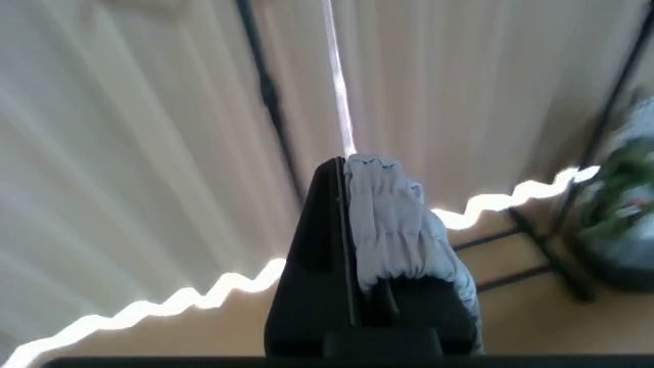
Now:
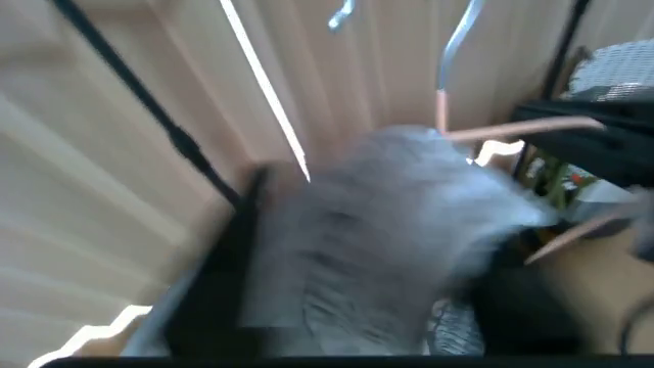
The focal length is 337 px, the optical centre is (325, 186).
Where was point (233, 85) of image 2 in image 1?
[308, 69]
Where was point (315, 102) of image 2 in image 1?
[376, 103]
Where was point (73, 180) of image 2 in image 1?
[141, 135]
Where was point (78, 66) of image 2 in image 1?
[181, 24]
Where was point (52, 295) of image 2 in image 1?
[79, 262]
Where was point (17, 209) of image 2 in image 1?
[84, 154]
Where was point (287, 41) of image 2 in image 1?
[365, 35]
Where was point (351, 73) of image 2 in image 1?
[414, 79]
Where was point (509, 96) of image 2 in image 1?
[555, 136]
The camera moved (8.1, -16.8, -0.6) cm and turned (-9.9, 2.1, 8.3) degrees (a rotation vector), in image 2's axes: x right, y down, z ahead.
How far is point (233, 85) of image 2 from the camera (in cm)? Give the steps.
Same point in image 1: (308, 69)
Lens distortion: small
With the camera's turn undone = (308, 69) rotated by (9.9, -2.1, -8.3) degrees = (271, 4)
Parallax in y = 4 − 85 = -81 px
Pixels from centre = 4 − 186 = -182 px
Depth = (focal length × move down − pixels from centre × move ahead) / parallax = (337 × (-16.8) − (-182) × (-0.6)) / (-81) = (-5661.6 − 109.2) / (-81) = -5770.8 / (-81) = 71.2 cm
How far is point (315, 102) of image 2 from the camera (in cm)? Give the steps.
Same point in image 1: (376, 103)
Lens distortion: small
With the camera's turn undone = (376, 103) rotated by (9.9, -2.1, -8.3) degrees = (349, 32)
Parallax in y = 32 − 102 = -70 px
Pixels from centre = 32 − 186 = -154 px
Depth = (focal length × move down − pixels from centre × move ahead) / parallax = (337 × (-16.8) − (-154) × (-0.6)) / (-70) = (-5661.6 − 92.4) / (-70) = -5754 / (-70) = 82.2 cm
